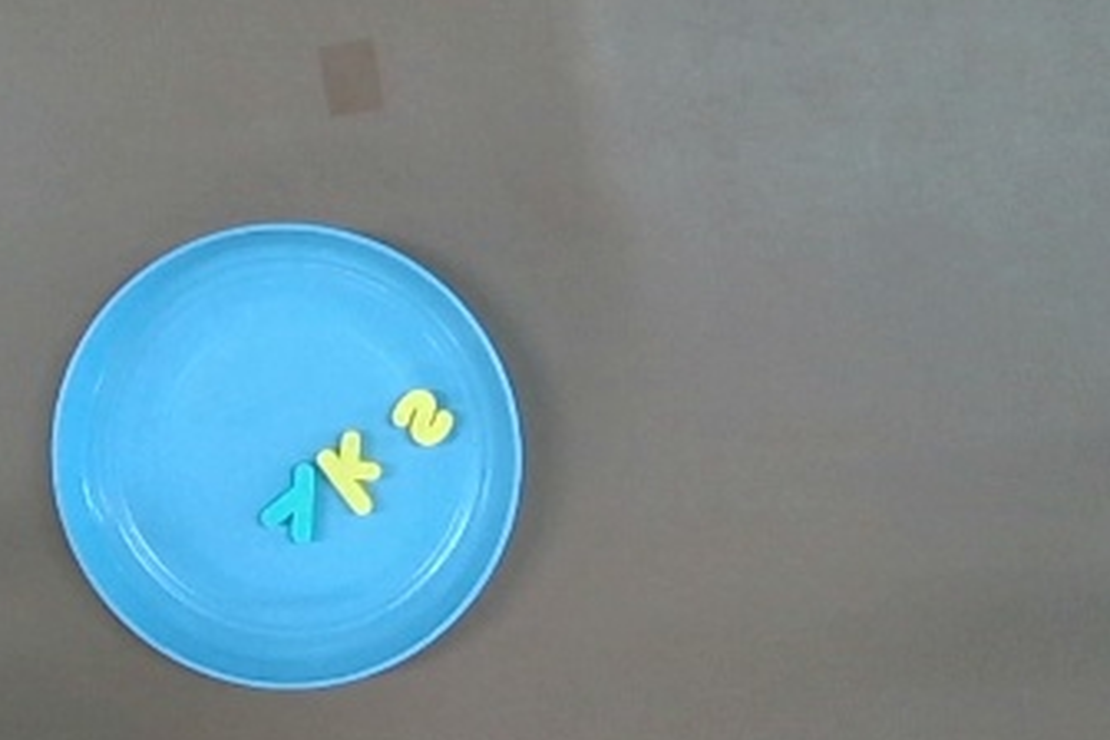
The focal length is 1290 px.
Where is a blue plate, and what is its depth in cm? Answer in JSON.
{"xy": [186, 536], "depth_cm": 55.8}
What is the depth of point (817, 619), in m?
0.561
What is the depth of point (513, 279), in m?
0.551
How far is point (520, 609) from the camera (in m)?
0.564
